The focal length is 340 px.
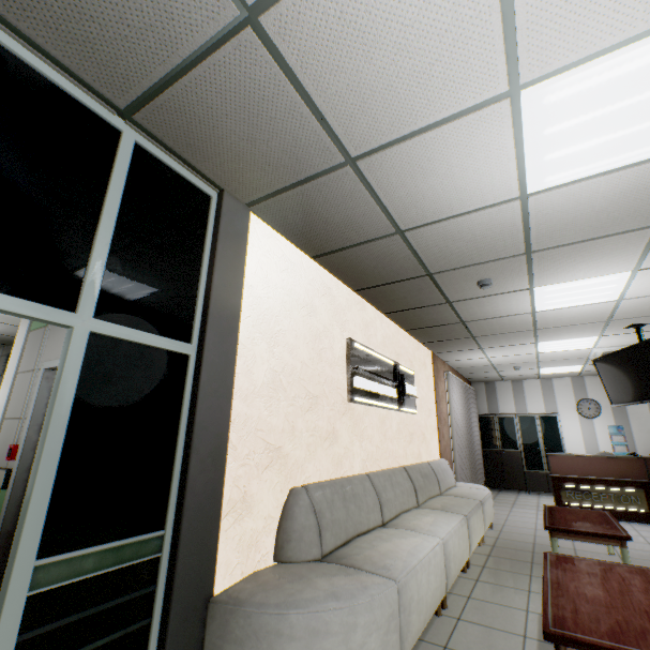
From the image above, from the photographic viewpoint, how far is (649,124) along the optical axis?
2.04m

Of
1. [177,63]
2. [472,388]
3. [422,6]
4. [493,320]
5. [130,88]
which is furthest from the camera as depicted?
[472,388]

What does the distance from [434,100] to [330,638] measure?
9.91ft

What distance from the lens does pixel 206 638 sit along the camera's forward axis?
1912mm

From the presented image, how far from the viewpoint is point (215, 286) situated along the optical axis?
7.98 ft

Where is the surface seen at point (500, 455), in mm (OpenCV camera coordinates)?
(5281, 3924, 10294)

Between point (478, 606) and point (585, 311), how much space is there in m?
4.13

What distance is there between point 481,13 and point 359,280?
277 centimetres

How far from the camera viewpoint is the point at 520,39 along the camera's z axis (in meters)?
1.62

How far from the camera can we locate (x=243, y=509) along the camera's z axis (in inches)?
94.2

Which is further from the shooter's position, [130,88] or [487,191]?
[487,191]

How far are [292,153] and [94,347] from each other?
169 centimetres

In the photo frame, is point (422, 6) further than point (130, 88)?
No

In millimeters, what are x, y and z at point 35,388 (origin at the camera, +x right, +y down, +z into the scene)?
(-2927, 639, 3477)

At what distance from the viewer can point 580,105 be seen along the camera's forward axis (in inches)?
76.0

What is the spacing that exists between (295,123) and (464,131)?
104 centimetres

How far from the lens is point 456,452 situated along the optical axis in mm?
7761

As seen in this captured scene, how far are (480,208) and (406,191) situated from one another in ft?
2.27

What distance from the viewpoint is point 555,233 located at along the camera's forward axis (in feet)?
10.3

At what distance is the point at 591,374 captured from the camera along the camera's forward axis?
32.3 feet

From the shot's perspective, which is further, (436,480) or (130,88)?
(436,480)

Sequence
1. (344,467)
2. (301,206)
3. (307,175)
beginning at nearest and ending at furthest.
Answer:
(307,175) < (301,206) < (344,467)

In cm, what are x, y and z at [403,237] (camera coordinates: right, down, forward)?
(75, -84, 326)
